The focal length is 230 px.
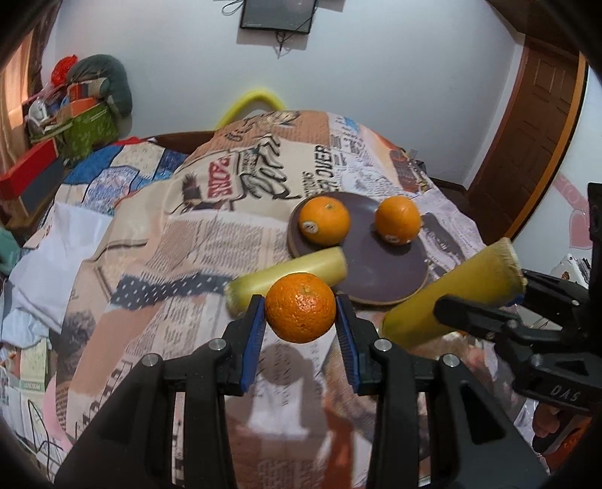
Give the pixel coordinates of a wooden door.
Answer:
(526, 150)

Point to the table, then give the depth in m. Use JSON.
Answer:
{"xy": [187, 240], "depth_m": 0.253}

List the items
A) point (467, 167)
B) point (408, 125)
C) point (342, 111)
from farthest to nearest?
1. point (467, 167)
2. point (408, 125)
3. point (342, 111)

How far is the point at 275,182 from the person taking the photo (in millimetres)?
404

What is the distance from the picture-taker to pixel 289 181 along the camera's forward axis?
42.4 cm

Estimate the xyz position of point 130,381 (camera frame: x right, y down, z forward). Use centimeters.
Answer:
(-5.5, 4.5, 4.9)

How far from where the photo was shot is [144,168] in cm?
65.2

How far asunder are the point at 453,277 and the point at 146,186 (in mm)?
400

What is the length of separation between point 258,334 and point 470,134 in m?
2.39

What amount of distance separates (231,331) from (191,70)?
4.993 feet

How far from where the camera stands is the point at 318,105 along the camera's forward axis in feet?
4.32

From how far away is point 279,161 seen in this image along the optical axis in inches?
18.78

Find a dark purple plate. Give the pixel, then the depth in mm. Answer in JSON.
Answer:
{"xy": [380, 259], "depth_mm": 288}

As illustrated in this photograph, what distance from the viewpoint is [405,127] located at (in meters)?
1.49

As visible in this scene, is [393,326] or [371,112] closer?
[393,326]

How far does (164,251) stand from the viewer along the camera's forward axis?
252 millimetres

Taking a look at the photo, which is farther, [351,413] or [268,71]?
[268,71]

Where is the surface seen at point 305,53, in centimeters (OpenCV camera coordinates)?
(2.1, -112.6, 104.2)

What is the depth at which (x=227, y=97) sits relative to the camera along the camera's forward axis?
1.17 meters

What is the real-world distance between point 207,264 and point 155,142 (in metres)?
0.82
